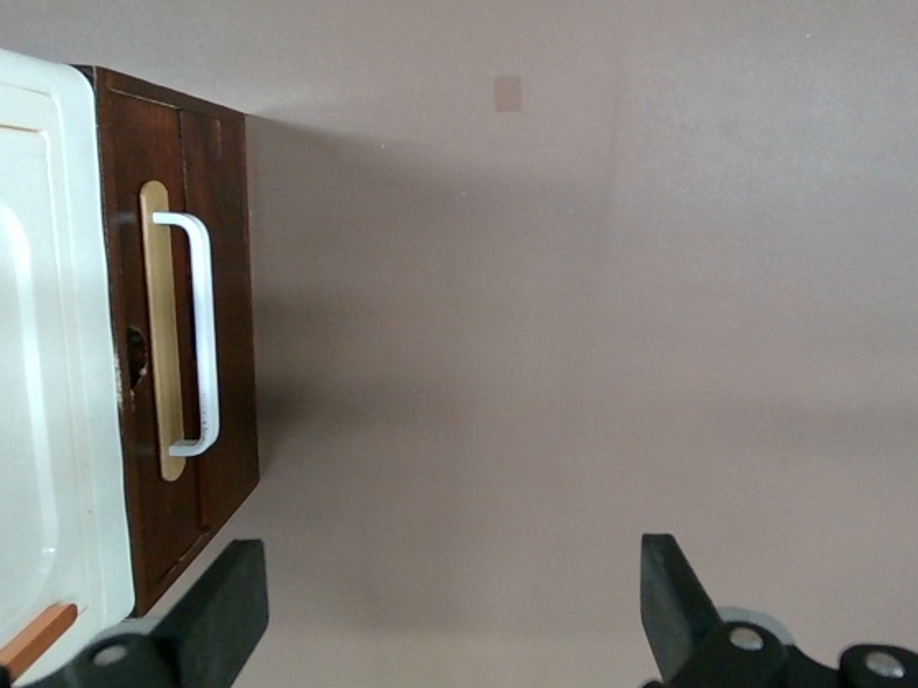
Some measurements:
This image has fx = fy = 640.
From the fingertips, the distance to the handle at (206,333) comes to 34 cm.
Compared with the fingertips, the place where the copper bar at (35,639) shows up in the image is lower.
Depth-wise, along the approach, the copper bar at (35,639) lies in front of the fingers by 14 cm.
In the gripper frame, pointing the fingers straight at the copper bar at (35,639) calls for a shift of 22 cm left and 14 cm down.
